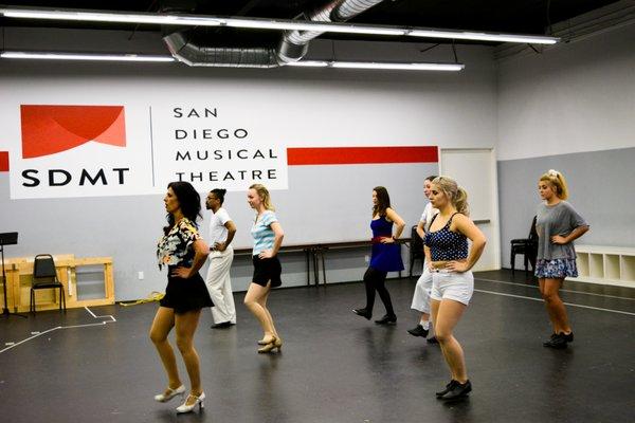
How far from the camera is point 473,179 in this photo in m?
12.6

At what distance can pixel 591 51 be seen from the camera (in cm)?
1061

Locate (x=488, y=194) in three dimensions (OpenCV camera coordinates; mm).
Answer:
(3249, -332, 12734)

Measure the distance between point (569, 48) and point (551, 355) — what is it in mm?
7010

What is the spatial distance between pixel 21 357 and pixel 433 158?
26.4 ft

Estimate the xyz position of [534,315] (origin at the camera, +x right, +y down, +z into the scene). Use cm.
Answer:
(244, 117, 750)

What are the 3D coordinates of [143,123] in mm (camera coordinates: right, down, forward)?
(-2733, -1387, 10516)

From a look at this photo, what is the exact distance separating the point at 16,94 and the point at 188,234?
7.04 meters

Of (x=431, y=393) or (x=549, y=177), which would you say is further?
(x=549, y=177)

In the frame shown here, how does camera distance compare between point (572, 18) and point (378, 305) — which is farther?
point (572, 18)

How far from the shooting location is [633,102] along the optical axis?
32.6ft

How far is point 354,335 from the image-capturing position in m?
6.79

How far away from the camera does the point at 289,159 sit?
1132 cm

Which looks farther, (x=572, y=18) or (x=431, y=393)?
(x=572, y=18)

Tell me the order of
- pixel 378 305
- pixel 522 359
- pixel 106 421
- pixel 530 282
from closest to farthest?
pixel 106 421 < pixel 522 359 < pixel 378 305 < pixel 530 282

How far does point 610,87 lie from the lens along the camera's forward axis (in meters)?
10.3

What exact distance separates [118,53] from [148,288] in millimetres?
3586

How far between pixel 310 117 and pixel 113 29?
11.3ft

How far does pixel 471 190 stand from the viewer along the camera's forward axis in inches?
496

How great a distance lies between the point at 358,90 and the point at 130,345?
262 inches

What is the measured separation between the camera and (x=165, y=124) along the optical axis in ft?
34.9

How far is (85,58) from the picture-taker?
376 inches

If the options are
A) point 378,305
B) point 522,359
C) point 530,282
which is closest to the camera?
point 522,359
